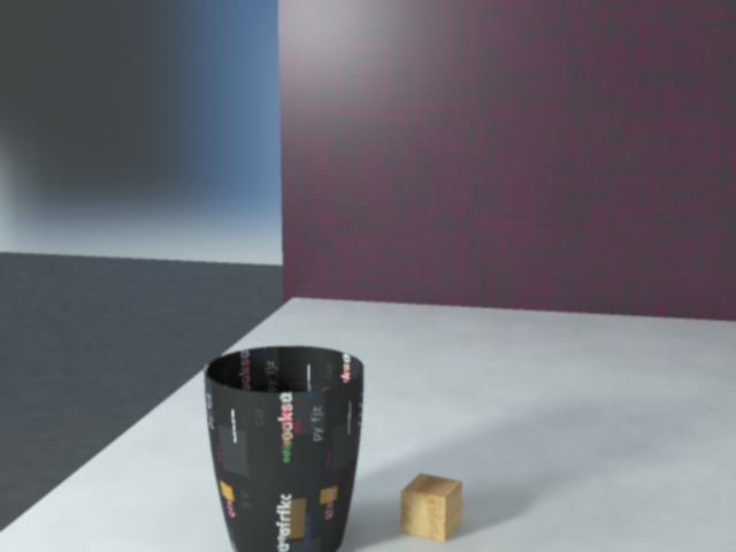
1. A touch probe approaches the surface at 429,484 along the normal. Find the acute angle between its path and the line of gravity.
0°
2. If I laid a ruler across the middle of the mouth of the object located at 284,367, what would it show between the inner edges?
3in
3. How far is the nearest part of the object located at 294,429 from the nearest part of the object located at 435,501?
1in
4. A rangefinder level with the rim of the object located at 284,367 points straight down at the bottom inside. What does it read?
4in
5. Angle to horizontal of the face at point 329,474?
83°
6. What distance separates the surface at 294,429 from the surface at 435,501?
4in
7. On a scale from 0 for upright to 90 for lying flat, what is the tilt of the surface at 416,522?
0°
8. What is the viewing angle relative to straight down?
78°
